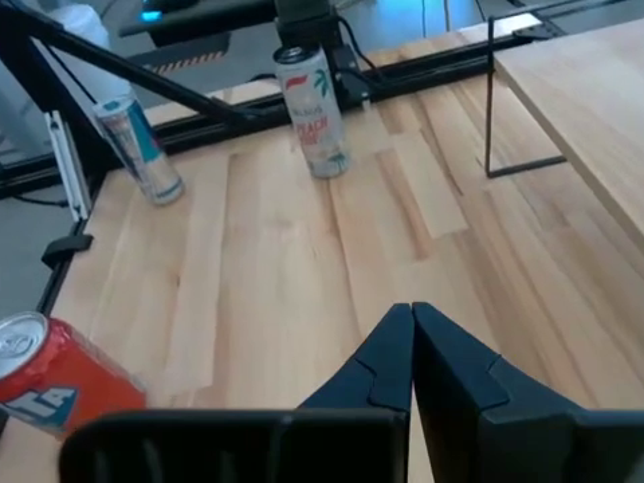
### Scanning this photo from bottom to top, which of the orange can near (38, 370) or the pale can near (303, 74) do you reach last?
[a] the orange can
[b] the pale can
b

### Moving the center of a region of interest from the pale can near (303, 74) over to the orange can near (38, 370), is the horizontal move to the right or left?
[a] left
[b] right
a

### If tape were laid horizontally from the left edge of the picture, which would it reach only using more tape, the orange can near (38, 370) or the pale can near (303, 74)?
[a] the orange can
[b] the pale can
b

### Scanning this image right to left, as in Arabic, would you reach the blue-and-silver can near (122, 118) after or before the centre?
[a] after
[b] before
a

### In an upside-down mirrored copy of this picture, flipped only top to bottom, which half holds the blue-and-silver can near (122, 118): right or left?
[a] left
[b] right
a

